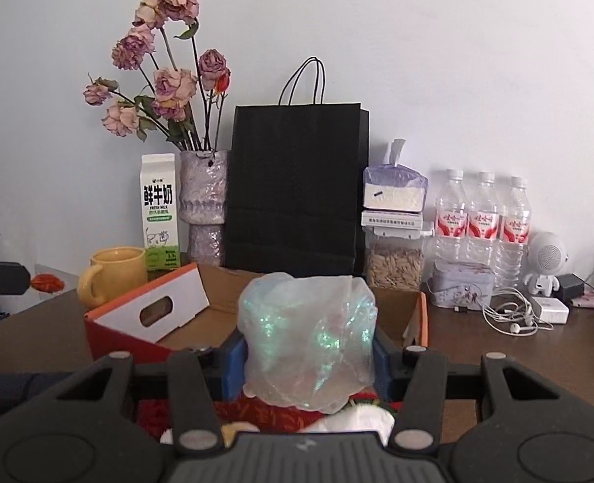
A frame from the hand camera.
The camera is separated from the dark pouch at (12, 388) by 246 millimeters.
When the spot at (100, 262) and the open red cardboard box at (145, 324) are compared by camera distance, the farther is the spot at (100, 262).
In the real scene, the open red cardboard box at (145, 324) and the dark pouch at (12, 388) are separated by 195 millimeters, point to point.
From the viewpoint of this photo, the spot at (337, 22) is 655 millimeters away.
